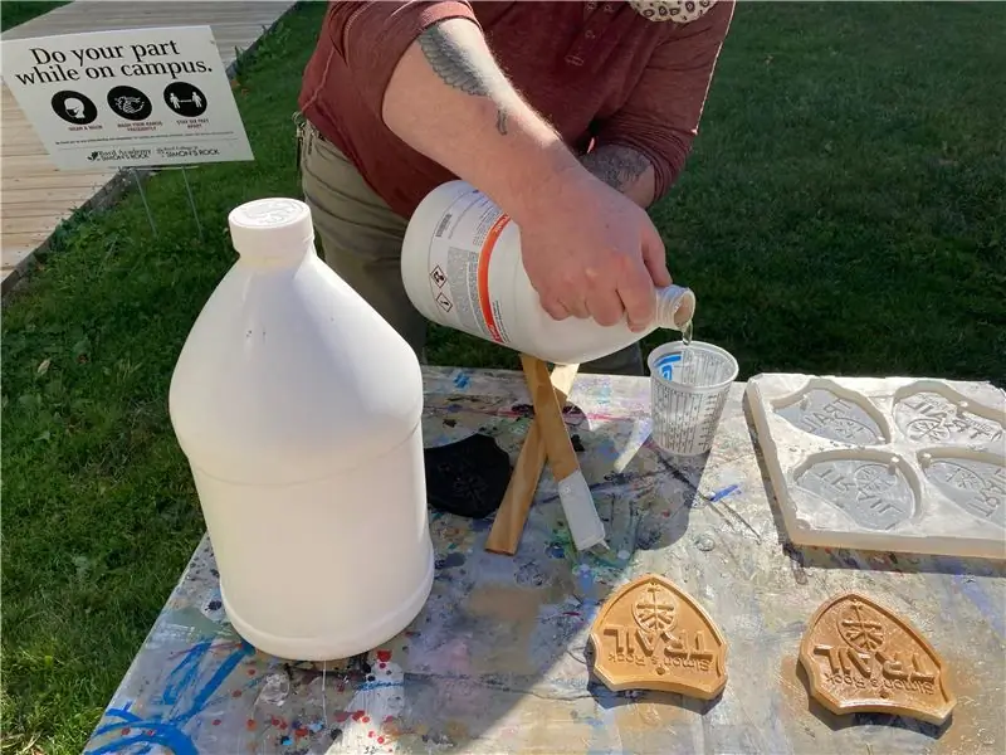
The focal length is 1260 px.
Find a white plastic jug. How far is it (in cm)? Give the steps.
Location: (304, 448)
Edges: (263, 199), (342, 656)
Span in pixels = sqrt((342 - 263)**2 + (656 - 199)**2) = 464 px
Real span ~ 27.7 cm
Depth = focal length * real span / span in pixels = 1260 * 27.7 / 464 = 75.2 cm
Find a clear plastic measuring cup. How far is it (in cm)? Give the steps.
Location: (688, 394)
Edges: (678, 454), (697, 341)
Span in pixels = sqrt((697 - 678)**2 + (454 - 341)**2) = 115 px
Real span ~ 9.2 cm
Depth = focal length * real span / span in pixels = 1260 * 9.2 / 115 = 100.8 cm
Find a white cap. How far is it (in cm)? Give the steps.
Location: (272, 228)
Edges: (230, 228), (313, 229)
Span in pixels = sqrt((313 - 230)**2 + (229 - 228)**2) = 83 px
Real span ~ 4.8 cm
Depth = focal length * real span / span in pixels = 1260 * 4.8 / 83 = 72.9 cm
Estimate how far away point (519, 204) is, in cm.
83.1
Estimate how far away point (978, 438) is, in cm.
100.5
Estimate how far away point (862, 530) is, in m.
0.920
